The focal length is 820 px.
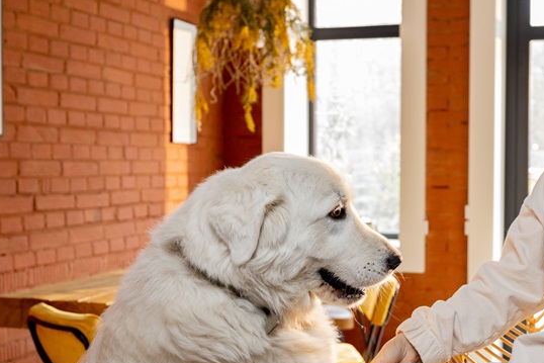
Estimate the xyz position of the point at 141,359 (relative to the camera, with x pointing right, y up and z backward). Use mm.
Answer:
(-229, -317, -1496)

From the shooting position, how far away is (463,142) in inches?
202

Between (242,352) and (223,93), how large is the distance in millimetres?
4523

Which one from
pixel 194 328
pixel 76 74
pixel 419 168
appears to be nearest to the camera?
pixel 194 328

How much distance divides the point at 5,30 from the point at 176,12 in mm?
1586

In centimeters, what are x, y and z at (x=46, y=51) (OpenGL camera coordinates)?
(-107, 62, -421)

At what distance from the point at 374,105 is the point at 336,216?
4.16 metres

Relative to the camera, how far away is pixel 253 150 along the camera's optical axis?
5803 millimetres

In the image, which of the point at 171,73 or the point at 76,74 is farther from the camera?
the point at 171,73

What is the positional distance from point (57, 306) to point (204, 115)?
249 cm

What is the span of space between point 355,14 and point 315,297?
4370 mm

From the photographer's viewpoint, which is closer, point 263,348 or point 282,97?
point 263,348

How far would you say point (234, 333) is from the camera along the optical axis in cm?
146

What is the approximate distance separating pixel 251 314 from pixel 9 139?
107 inches

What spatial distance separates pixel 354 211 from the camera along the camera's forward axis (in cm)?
171

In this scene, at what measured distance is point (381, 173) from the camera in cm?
569

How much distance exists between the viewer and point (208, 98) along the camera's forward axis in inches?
227

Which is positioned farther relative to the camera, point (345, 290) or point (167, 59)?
point (167, 59)

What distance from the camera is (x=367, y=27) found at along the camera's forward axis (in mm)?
5665

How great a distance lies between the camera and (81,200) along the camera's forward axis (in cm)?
444

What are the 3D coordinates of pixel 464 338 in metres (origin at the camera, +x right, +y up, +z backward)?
(0.43, -0.35, -1.77)

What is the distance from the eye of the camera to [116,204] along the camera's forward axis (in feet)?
15.6

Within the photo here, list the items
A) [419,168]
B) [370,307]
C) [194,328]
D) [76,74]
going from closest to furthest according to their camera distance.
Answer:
[194,328], [370,307], [76,74], [419,168]
